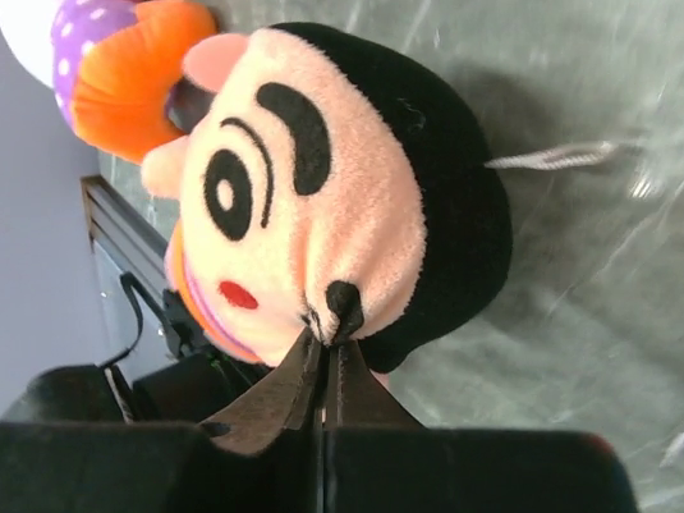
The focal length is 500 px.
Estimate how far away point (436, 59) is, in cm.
17.6
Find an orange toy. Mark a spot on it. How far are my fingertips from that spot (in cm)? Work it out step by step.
Where the fingertips would meet: pixel (329, 338), depth ~ 14.9 cm
Orange toy: pixel (120, 45), depth ~ 25.0 cm
Forward = object depth - fingertip depth = 25.0 - 14.9 = 10.1 cm
Right of the fingertips ~ -10.8 cm
Down from the fingertips ~ -13.4 cm
Distance = sqrt(forward**2 + right**2 + down**2) = sqrt(10.1**2 + (-10.8)**2 + (-13.4)**2) = 20.0 cm
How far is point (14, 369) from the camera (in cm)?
58.9
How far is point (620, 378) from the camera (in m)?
0.159
